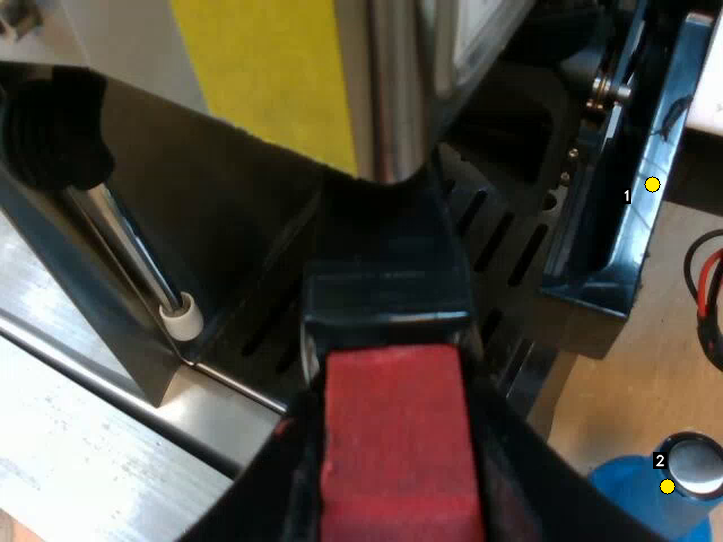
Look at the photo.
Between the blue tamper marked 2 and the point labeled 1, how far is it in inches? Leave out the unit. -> 4.9
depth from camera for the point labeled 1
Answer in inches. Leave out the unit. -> 5.6
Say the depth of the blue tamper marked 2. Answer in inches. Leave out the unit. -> 8.9
